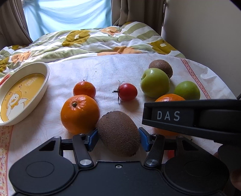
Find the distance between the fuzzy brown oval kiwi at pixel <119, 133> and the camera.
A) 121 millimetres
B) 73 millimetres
A
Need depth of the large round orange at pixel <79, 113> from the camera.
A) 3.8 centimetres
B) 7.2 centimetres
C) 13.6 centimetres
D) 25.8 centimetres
C
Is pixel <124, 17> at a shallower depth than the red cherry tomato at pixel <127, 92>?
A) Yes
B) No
B
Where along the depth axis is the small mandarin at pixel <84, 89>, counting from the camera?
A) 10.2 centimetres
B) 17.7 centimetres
B
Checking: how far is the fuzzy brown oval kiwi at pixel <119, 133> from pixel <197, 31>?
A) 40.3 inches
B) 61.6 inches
A
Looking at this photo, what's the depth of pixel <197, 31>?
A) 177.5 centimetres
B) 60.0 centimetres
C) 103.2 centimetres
B
